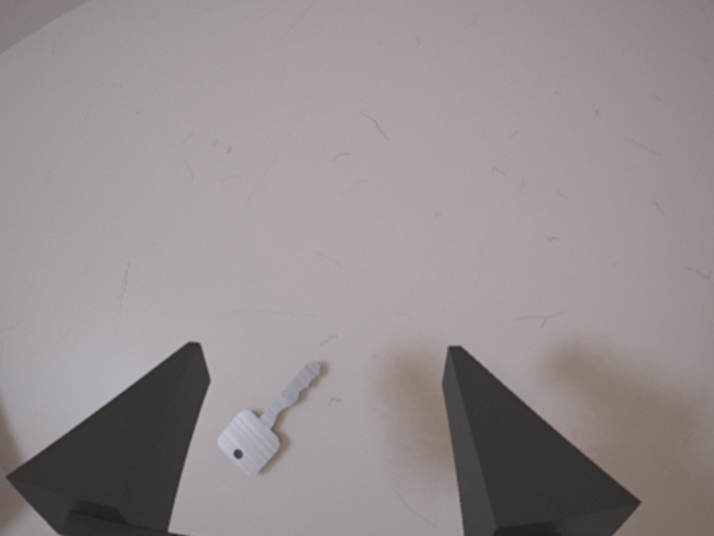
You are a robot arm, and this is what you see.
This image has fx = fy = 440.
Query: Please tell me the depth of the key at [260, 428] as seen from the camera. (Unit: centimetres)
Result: 14.6 centimeters
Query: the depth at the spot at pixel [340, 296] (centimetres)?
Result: 15.8 centimeters
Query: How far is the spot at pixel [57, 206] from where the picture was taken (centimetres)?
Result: 19.3 centimeters
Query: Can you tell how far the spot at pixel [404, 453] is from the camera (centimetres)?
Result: 14.0 centimeters
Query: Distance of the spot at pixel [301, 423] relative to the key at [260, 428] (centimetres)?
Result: 1.5 centimeters
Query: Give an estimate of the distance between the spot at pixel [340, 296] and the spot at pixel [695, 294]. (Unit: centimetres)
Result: 14.2 centimeters
